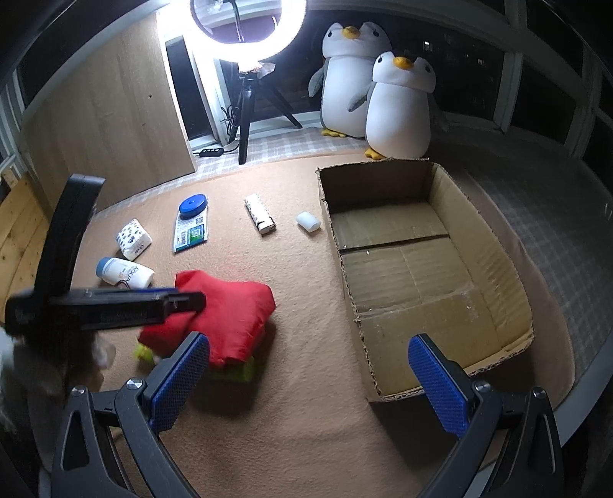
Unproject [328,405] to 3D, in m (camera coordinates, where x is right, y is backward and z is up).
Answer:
(0.019, -0.187, -0.127)

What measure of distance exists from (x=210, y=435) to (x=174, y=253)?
255 millimetres

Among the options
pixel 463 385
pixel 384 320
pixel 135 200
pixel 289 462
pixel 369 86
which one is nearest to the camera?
pixel 463 385

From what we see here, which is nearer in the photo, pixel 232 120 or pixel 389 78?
pixel 389 78

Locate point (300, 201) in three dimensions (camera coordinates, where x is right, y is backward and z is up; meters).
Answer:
(-0.010, -0.346, 0.096)

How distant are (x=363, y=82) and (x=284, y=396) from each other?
506mm

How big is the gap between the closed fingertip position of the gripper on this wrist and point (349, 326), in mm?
110

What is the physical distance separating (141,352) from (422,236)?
14.53 inches

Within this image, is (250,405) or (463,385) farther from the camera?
(250,405)

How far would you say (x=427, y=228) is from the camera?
0.282 meters

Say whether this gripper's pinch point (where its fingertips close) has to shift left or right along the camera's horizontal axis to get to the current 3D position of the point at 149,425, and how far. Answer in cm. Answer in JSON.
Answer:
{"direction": "left", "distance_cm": 4.8}

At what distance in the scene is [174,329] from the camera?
17.0 cm

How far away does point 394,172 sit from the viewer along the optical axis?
290mm

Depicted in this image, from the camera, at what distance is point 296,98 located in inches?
19.49

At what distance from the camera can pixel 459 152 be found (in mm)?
409

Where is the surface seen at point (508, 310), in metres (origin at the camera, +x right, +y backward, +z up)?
(0.207, -0.175, -0.046)

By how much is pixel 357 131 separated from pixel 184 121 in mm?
446

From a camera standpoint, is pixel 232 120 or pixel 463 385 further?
pixel 232 120

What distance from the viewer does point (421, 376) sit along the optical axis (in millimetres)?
90

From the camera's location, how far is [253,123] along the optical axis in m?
0.527

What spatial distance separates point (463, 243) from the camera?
0.806 ft

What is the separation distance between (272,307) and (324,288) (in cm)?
6.7

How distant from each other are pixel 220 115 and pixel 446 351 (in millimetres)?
617

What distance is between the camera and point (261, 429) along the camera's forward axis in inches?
7.01

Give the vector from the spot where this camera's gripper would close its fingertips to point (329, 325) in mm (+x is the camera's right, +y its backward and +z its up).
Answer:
(21, -104, -24)

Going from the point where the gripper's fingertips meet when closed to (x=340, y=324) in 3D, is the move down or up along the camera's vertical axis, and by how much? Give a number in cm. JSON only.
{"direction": "down", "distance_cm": 2.3}

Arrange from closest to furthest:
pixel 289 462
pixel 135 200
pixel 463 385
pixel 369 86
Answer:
1. pixel 463 385
2. pixel 289 462
3. pixel 369 86
4. pixel 135 200
